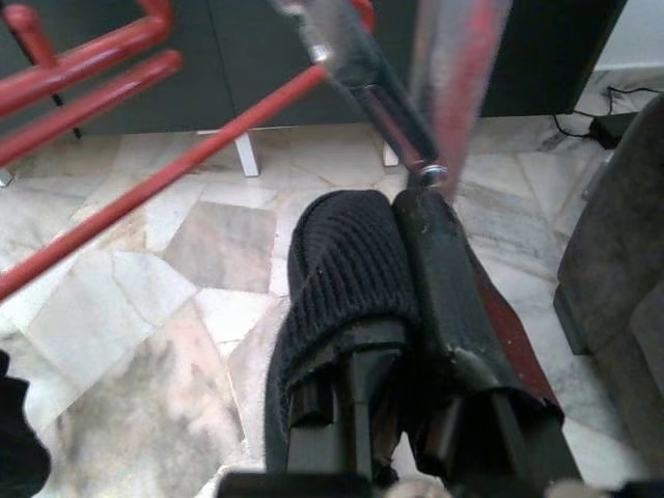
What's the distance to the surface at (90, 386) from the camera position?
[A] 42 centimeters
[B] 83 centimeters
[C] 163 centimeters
B
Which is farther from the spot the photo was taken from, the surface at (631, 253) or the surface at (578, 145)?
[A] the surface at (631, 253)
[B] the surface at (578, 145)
B
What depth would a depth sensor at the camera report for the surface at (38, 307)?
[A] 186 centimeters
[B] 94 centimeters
B
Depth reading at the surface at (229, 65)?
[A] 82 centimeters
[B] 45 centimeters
A
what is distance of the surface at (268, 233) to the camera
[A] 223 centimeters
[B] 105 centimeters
B
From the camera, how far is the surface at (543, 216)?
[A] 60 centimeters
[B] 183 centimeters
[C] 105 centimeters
C
